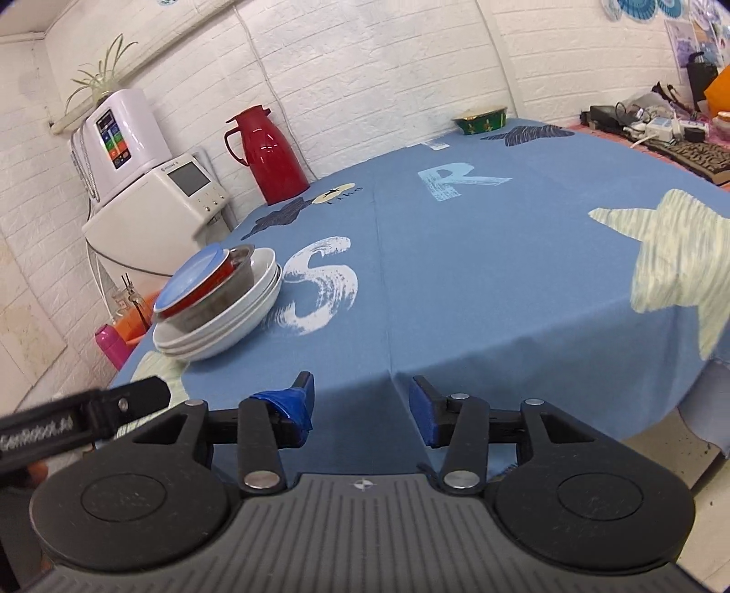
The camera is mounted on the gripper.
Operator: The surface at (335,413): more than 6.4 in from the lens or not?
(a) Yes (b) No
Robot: (a)
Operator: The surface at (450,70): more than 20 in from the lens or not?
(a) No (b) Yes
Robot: (b)
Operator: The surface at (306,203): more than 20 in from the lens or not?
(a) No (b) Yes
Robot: (b)
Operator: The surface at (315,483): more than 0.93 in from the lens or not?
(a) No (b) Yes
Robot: (b)
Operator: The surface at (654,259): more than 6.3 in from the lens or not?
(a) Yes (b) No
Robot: (a)
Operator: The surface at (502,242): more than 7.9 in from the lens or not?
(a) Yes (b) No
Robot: (a)
